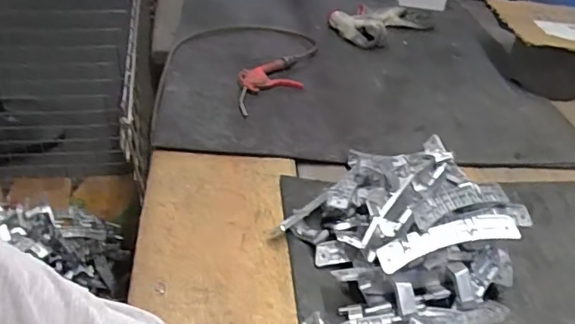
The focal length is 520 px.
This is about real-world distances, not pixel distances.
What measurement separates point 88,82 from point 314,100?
85.5cm

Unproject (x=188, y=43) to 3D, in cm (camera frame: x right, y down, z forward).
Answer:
(-22.3, -26.5, 117.4)

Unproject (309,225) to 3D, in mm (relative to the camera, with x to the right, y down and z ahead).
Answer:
(31, 90, 735)

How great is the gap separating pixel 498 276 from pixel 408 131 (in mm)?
403

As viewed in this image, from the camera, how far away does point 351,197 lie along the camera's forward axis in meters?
0.721

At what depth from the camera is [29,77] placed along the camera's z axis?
5.272ft

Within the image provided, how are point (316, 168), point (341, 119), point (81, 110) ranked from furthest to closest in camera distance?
1. point (81, 110)
2. point (341, 119)
3. point (316, 168)

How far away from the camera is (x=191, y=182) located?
2.652 feet

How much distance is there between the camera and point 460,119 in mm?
1028

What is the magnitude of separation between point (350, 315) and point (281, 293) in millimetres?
92

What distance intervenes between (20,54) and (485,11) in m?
1.410

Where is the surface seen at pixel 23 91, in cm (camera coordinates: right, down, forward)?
(-82.5, -22.1, 164.0)

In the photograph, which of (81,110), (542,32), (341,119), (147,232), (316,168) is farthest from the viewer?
(81,110)

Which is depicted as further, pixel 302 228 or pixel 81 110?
pixel 81 110

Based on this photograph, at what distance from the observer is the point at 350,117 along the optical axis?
0.995 m

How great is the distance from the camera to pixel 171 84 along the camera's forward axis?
1.032 meters

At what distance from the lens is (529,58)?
1.115 metres

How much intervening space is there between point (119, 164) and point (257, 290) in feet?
3.933

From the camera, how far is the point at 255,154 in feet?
2.874

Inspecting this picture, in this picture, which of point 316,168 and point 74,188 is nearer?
point 316,168

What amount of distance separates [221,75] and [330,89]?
22.9cm

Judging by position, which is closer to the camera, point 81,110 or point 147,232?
point 147,232

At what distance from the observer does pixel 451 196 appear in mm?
618
